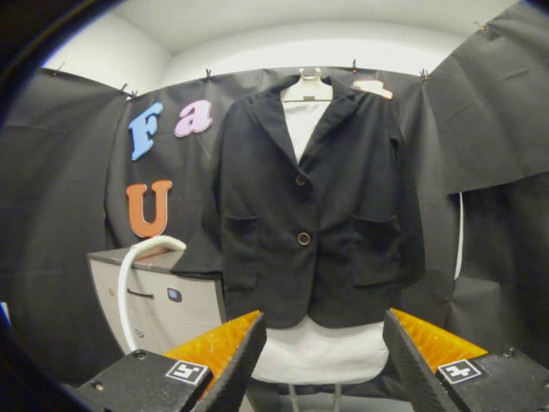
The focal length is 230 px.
Depth check: is the spot at pixel x=462, y=181 in front of the white mannequin torso located at x=322, y=354 from the camera's point of view? (Y/N)
N
Looking at this photo, what's the depth of the spot at pixel x=482, y=139 (inches)?
20.0 in
Does the black jacket located at x=313, y=205 or the spot at pixel x=468, y=108 sit farther from the camera?
the spot at pixel x=468, y=108
Which one is less deep in the scene, the spot at pixel x=214, y=97 or the spot at pixel x=405, y=150?
the spot at pixel x=405, y=150
In the actual world, the spot at pixel x=482, y=139 is how far from the black jacket located at x=313, y=205 (inches)?
26.4 in
I want to know how far the spot at pixel x=508, y=202 is from the camera. In inches, please.
17.8 in
